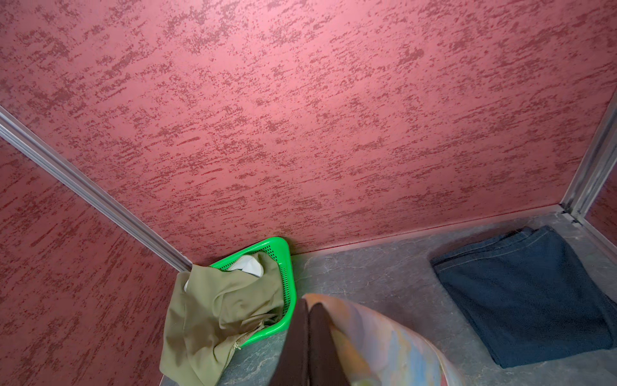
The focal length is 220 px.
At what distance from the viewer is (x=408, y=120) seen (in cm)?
44.2

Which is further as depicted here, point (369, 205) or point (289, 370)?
point (369, 205)

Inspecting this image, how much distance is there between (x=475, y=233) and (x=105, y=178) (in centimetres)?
100.1

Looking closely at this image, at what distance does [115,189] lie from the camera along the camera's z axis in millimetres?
607

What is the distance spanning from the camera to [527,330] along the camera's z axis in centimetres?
38.8

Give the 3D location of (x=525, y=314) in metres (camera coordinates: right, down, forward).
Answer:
(0.414, 0.223, 0.406)

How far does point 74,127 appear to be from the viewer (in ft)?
1.60

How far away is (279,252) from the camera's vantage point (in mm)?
696

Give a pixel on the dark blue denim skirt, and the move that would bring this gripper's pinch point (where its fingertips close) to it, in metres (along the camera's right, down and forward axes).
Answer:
(524, 293), offset (0.436, 0.147, 0.335)

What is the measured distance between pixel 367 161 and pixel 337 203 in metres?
0.14

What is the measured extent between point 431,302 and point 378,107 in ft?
1.42

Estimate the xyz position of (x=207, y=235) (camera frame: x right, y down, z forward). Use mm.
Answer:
(-324, 150, 725)

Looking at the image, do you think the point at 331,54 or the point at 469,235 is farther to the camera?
the point at 469,235

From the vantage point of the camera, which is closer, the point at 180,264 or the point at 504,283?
the point at 504,283

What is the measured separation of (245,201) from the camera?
61.2 cm

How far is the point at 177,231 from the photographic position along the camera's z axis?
2.359 feet

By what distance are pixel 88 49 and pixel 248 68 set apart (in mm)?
283

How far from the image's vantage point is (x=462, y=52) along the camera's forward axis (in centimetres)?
36.5
